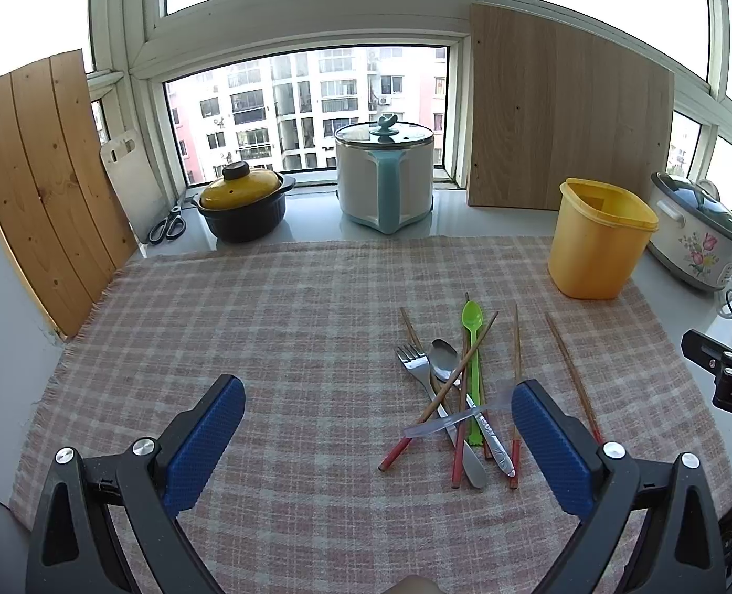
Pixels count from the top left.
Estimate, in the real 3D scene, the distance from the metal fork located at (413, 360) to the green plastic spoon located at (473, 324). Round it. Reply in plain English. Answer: The estimated distance from the green plastic spoon located at (473, 324) to the metal fork located at (413, 360) is 9 cm.
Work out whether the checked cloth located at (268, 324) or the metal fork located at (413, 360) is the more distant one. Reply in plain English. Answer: Between the checked cloth located at (268, 324) and the metal fork located at (413, 360), the one lying at greater depth is the checked cloth.
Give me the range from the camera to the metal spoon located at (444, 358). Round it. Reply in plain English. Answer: Relative to the camera, the metal spoon located at (444, 358) sits at a depth of 33 cm.
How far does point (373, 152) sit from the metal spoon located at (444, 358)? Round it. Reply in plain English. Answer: The metal spoon located at (444, 358) and point (373, 152) sit about 30 cm from each other.
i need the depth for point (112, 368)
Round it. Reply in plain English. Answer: The camera's distance to point (112, 368) comes out to 33 cm.
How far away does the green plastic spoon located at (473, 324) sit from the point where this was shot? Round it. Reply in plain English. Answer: The green plastic spoon located at (473, 324) has a depth from the camera of 36 cm.
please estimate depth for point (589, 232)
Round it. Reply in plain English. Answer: Along the camera's viewing axis, point (589, 232) is 32 cm out.
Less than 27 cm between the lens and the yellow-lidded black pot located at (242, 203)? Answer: No
